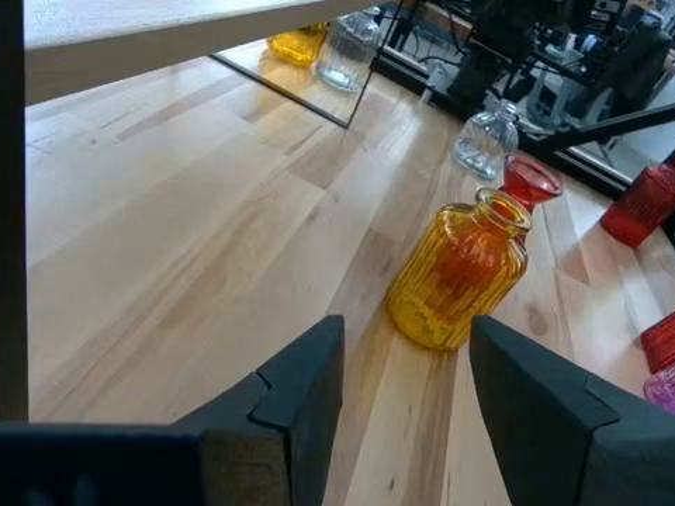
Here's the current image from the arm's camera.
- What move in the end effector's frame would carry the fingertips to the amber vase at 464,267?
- Right by 3.9 cm, down by 3.5 cm, forward by 13.6 cm
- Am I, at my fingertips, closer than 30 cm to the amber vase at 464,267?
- Yes
